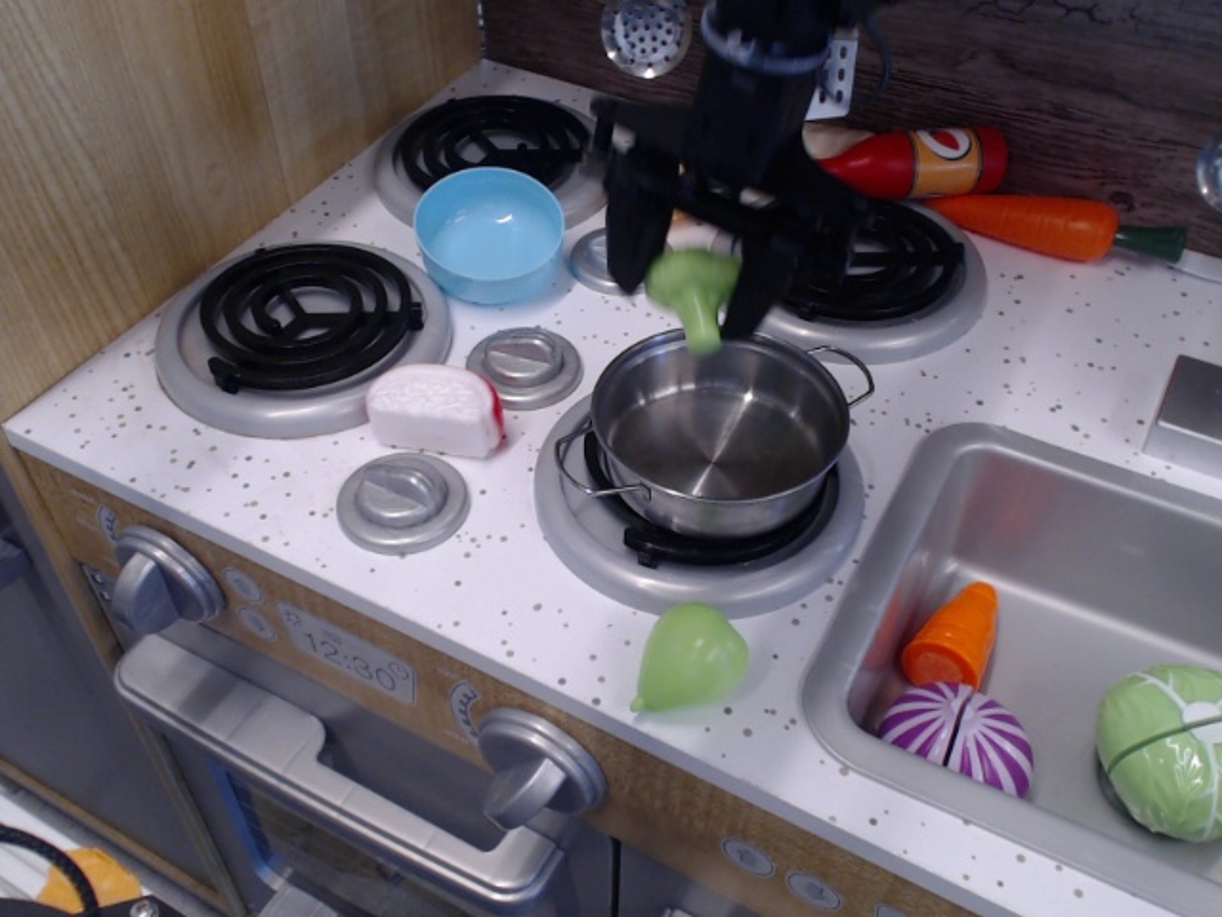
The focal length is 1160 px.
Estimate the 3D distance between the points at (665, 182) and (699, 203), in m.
0.01
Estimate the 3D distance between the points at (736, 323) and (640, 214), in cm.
5.2
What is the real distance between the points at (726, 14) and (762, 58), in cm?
1.8
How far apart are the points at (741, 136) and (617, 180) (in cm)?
4.9
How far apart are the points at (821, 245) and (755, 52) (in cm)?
7.4
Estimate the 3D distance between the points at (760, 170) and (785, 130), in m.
0.02
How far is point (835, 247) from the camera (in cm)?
38.8
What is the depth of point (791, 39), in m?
0.34
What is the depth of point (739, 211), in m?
0.40
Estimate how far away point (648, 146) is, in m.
0.40
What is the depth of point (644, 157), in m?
0.39
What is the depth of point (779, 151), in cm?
38.3
